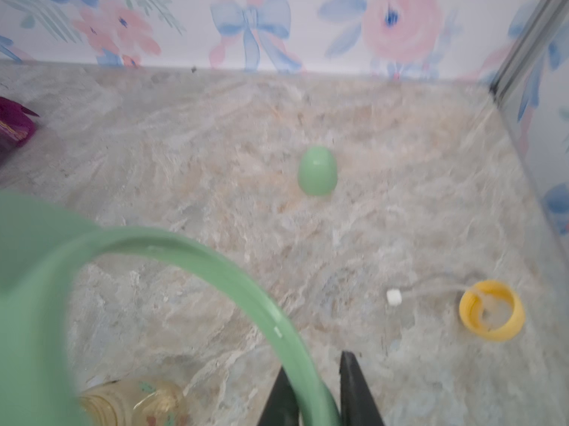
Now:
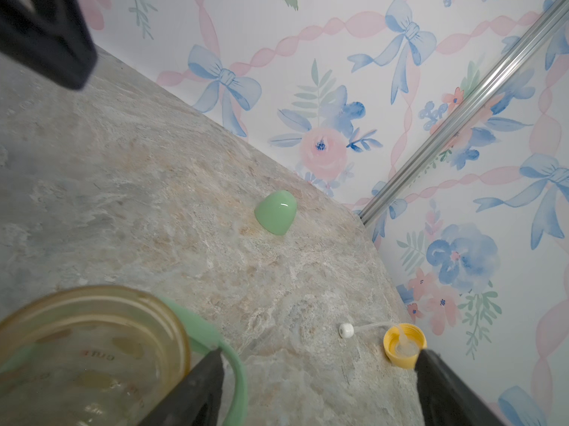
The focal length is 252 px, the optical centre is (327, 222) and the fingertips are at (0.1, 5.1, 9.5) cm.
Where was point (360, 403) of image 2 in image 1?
[399, 376]
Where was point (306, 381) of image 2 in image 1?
[330, 355]
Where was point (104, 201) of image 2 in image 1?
[173, 232]
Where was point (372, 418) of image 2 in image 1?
[412, 392]
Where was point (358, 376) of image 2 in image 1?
[405, 346]
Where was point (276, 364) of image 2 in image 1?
[300, 341]
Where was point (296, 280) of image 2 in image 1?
[339, 246]
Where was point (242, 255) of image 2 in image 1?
[278, 237]
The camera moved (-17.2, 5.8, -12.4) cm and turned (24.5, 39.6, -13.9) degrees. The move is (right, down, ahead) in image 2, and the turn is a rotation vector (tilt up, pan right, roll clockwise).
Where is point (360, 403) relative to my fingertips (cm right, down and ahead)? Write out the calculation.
Same point in image 1: (399, 376)
Lens distortion: small
With the camera's turn undone = (399, 376) rotated by (-24.5, -39.6, 13.9) degrees = (109, 638)
Parallax in x = 109 - 360 = -251 px
Pixels from centre = 109 - 327 = -218 px
Depth = (focal length * move right - pixels from centre * move ahead) / parallax = (252 * (-17.2) - (-218) * (-12.4)) / (-251) = (-4334.4 - 2703.2) / (-251) = -7037.6 / (-251) = 28.0 cm
Right of the camera ≈ 3.7 cm
Down from the camera ≈ 18.8 cm
From the fingertips = (right, down, depth) - fingertips = (3.7, 18.8, 28.0) - (0.1, 5.1, 9.5) = (3.6, 13.7, 18.5) cm
Would closing now pinch that exact spot? no
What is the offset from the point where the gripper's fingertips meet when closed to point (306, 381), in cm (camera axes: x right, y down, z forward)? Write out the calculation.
Same point in image 1: (330, 355)
Lens distortion: small
With the camera's turn undone = (330, 355) rotated by (-24.5, -39.6, 13.9) degrees = (-56, 650)
Parallax in x = -56 - 306 = -362 px
Pixels from centre = -56 - 327 = -383 px
Depth = (focal length * move right - pixels from centre * move ahead) / parallax = (252 * (-17.2) - (-383) * (-12.4)) / (-362) = (-4334.4 - 4749.2) / (-362) = -9083.6 / (-362) = 25.1 cm
Right of the camera ≈ -2.1 cm
Down from the camera ≈ 14.8 cm
From the fingertips = (right, down, depth) - fingertips = (-2.1, 14.8, 25.1) - (0.1, 5.1, 9.5) = (-2.2, 9.7, 15.6) cm
Would closing now pinch that exact spot? no
